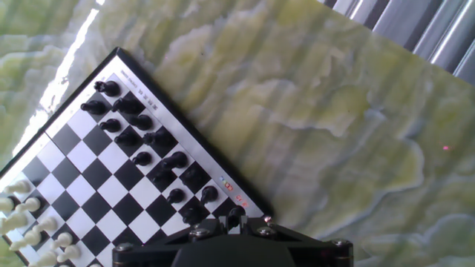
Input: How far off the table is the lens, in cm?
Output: 31.2 cm.
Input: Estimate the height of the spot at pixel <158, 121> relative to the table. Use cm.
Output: 1.5 cm.
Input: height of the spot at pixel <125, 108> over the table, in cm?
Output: 2.7 cm.
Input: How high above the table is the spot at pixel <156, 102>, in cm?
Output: 1.5 cm.
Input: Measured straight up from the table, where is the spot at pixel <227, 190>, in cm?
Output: 1.6 cm.
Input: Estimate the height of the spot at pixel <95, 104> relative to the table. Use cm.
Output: 2.2 cm.
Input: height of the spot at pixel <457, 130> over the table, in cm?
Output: 0.0 cm.
